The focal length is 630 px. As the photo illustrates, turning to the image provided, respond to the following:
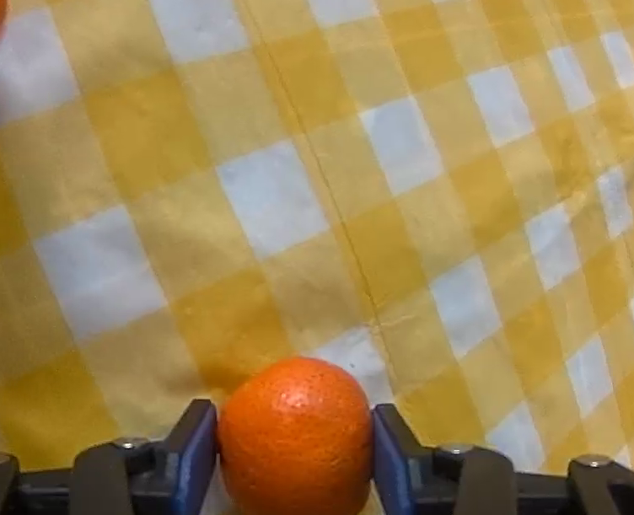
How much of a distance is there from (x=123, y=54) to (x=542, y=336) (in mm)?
191

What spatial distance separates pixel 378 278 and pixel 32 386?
0.114 meters

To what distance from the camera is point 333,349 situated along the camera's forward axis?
0.198 m

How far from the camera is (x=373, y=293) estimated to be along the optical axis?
20.7cm

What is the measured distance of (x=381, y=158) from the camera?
0.701ft

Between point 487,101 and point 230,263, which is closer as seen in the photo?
point 230,263

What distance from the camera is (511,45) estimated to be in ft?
0.833

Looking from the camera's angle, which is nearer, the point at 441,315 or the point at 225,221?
the point at 225,221

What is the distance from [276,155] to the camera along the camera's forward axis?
194mm

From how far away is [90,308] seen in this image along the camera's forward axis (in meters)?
0.163

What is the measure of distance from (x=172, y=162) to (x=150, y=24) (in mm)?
44

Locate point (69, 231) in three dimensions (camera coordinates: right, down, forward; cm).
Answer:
(-6.7, -0.7, 16.1)

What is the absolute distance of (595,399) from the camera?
10.39 inches

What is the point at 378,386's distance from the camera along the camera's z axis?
0.674 ft

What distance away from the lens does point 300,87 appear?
201 mm

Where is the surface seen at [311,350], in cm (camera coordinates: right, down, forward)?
(-0.2, 2.9, 19.4)

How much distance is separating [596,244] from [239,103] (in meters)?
0.177

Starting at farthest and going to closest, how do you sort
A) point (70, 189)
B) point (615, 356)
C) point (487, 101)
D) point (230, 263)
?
point (615, 356) > point (487, 101) > point (230, 263) > point (70, 189)

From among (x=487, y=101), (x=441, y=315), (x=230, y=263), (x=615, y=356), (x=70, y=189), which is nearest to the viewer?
(x=70, y=189)

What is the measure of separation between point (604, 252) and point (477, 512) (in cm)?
23.0

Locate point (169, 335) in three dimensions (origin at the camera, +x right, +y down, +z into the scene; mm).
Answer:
(-41, 22, 173)

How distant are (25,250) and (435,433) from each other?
14.9cm

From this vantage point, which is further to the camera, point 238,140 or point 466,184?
point 466,184
